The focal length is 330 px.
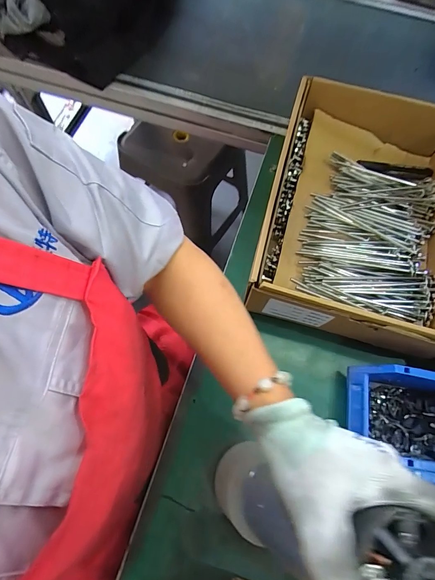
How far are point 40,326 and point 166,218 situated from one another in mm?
159

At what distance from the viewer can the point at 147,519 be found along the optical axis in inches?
14.85

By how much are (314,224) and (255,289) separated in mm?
160

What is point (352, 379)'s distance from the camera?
16.34 inches

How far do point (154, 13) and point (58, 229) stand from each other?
73.3cm

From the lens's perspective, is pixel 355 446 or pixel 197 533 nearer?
pixel 355 446

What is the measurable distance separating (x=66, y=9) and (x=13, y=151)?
563mm

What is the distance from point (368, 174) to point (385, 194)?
0.131ft

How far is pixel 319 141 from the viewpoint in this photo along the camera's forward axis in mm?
519

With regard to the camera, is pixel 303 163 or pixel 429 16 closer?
pixel 303 163

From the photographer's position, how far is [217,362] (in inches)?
11.63

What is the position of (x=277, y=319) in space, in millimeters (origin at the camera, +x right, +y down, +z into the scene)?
(85, 41, 467)

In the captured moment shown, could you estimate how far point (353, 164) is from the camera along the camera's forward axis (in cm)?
50.3

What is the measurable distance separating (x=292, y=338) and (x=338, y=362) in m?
0.070

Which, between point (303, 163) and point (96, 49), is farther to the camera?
point (96, 49)

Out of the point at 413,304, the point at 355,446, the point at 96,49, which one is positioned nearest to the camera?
the point at 355,446

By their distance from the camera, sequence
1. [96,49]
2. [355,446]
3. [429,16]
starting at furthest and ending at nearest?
[429,16] > [96,49] > [355,446]

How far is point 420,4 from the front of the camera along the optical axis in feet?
2.672

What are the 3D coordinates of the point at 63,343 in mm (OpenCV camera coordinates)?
(-97, 34, 209)

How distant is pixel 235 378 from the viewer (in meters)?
0.288

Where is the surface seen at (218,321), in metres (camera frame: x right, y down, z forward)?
(0.001, 0.028, 0.293)

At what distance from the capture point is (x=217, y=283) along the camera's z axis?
1.017 feet

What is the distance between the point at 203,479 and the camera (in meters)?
0.399
